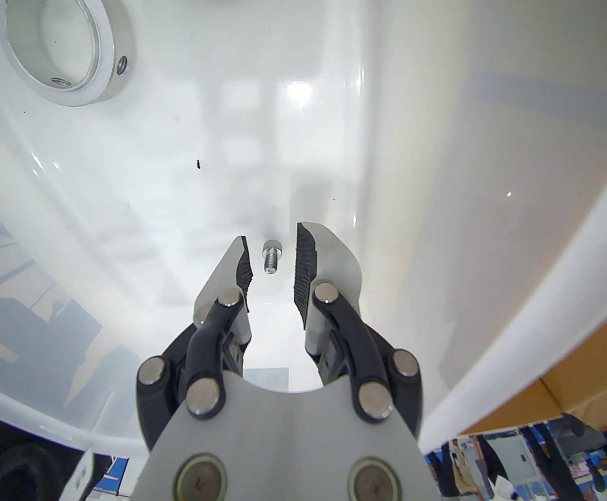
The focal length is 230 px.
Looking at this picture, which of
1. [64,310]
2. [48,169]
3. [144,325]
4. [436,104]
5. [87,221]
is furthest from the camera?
[144,325]

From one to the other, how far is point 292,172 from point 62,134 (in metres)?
0.12

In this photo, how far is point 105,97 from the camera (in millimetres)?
96

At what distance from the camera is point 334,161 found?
11.5cm

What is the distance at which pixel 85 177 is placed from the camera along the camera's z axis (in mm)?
122

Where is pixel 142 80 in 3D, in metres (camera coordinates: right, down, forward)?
(-0.064, -0.069, 0.094)

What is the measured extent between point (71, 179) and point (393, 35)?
17.3cm

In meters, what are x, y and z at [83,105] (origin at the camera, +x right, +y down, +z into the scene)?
(-0.089, -0.058, 0.092)

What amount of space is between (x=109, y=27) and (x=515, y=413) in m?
0.46

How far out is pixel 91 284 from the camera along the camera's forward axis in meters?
0.18

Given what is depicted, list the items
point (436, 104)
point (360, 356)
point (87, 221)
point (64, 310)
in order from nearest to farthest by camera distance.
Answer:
point (360, 356) < point (436, 104) < point (87, 221) < point (64, 310)

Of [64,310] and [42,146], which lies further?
[64,310]

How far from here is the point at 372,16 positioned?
0.261 ft

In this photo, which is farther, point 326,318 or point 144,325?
point 144,325

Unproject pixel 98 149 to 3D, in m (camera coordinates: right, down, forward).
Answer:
(-0.098, -0.047, 0.112)

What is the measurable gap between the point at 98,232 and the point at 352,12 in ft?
0.60

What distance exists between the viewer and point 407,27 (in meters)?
0.08

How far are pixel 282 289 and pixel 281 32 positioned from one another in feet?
0.50

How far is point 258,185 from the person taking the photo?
0.12 m

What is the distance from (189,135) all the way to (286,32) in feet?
0.20

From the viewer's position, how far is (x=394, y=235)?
14.3 cm

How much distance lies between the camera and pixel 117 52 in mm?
81

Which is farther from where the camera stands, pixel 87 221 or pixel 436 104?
pixel 87 221
